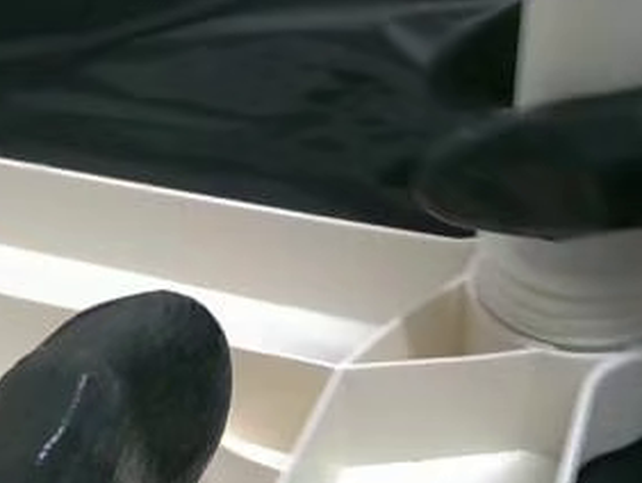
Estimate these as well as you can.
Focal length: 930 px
**Question:** How much farther from the viewer is the spot at pixel (283,76) than the spot at pixel (474,217)? Give it in mm.
**Answer:** about 137 mm

**Question:** Can you tell if the spot at pixel (513,185) is closer to the camera than the spot at pixel (347,78)?
**Answer:** yes

**Question:** What's the depth of the spot at pixel (501,215) in this frame? Give it in mm.
**Answer:** about 183 mm

**Question:** What's the distance to the spot at pixel (583,124) from the camera position? Give it in mm.
**Answer:** about 164 mm

**Question:** In the actual world, the spot at pixel (501,215) is how far from the spot at pixel (333,377)? Give it in mm.
**Answer:** about 46 mm

**Question:** Where along the depth axis is the spot at pixel (333,377), counting from the camera? Give it in mm.
**Answer:** about 184 mm

**Question:** Tell me how far it is between the spot at pixel (283,76) and the spot at pixel (513,185). Give it in mm.
**Answer:** about 166 mm

